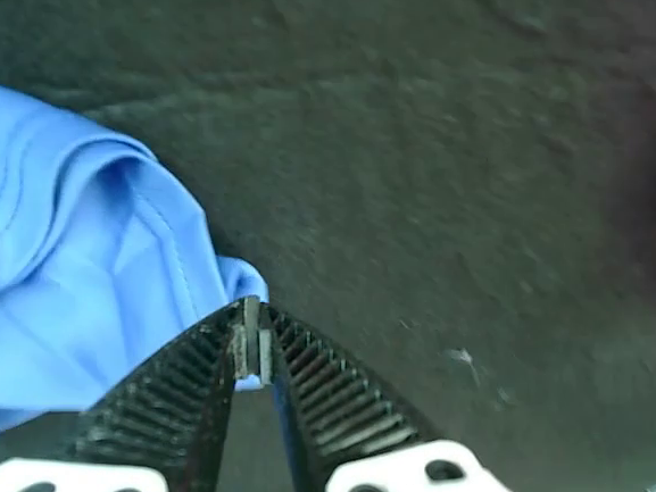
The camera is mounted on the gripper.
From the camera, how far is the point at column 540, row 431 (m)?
0.229 m
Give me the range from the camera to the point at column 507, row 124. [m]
0.172 m
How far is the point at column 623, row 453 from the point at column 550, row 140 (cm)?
15.8 cm
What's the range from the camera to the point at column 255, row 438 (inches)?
8.6 in
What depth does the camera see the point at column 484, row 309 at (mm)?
198 mm
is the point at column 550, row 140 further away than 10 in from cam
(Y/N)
N
